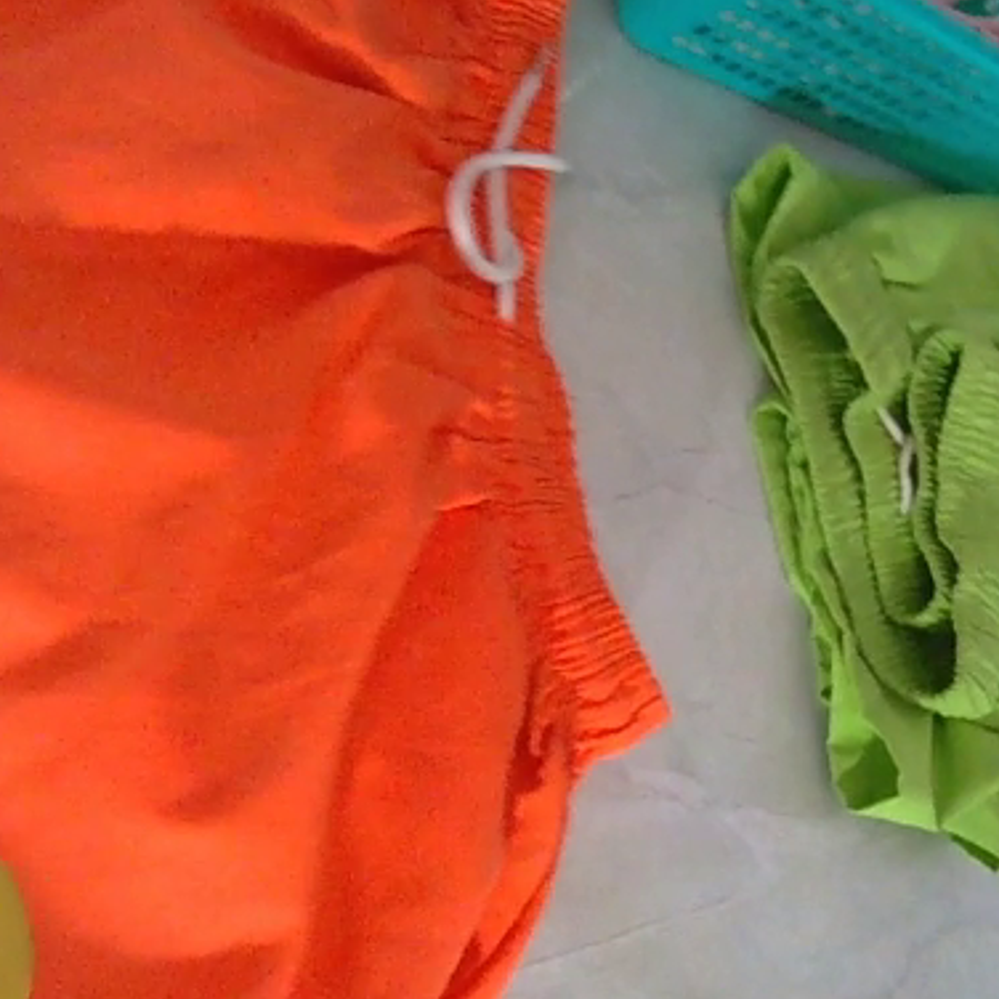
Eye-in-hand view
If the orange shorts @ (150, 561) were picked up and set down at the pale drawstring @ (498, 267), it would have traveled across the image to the right.
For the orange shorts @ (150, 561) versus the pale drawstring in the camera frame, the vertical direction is down.
